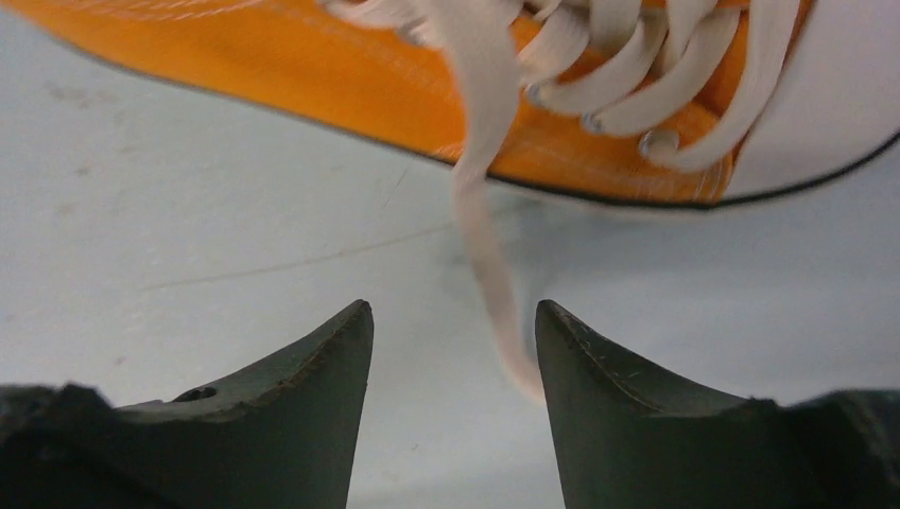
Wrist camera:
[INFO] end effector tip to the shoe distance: 87 mm
